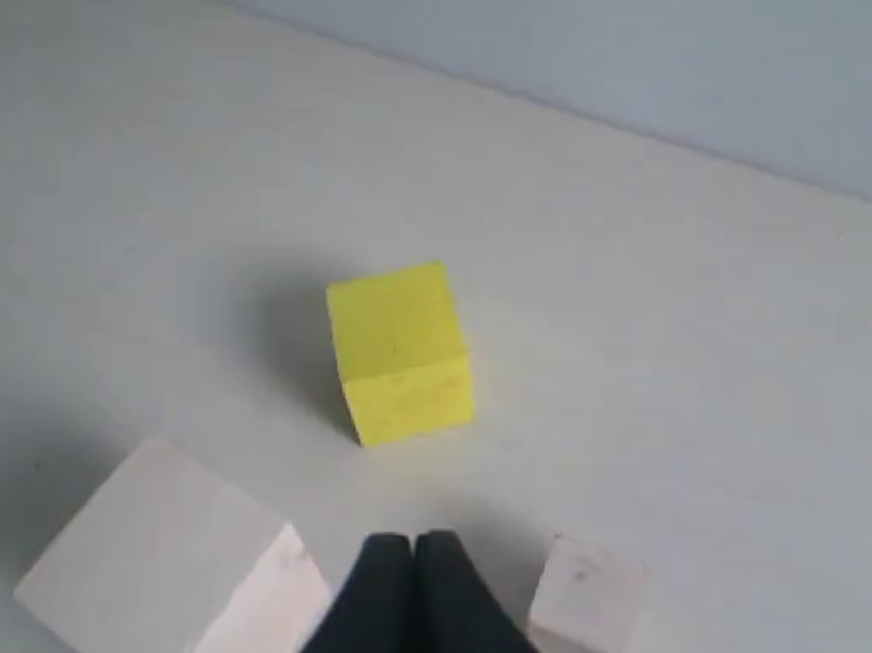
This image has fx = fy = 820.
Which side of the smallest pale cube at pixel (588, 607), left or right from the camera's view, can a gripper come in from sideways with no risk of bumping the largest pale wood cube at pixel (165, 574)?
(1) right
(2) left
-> (1)
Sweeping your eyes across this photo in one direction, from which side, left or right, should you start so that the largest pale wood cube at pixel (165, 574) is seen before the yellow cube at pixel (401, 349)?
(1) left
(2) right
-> (1)
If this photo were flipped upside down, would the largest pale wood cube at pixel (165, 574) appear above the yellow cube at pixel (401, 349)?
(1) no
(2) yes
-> (2)
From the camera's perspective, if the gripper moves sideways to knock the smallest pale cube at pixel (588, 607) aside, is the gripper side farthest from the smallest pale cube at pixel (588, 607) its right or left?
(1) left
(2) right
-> (1)
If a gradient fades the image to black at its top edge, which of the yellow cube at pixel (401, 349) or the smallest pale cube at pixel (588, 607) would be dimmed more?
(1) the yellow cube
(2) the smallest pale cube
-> (1)
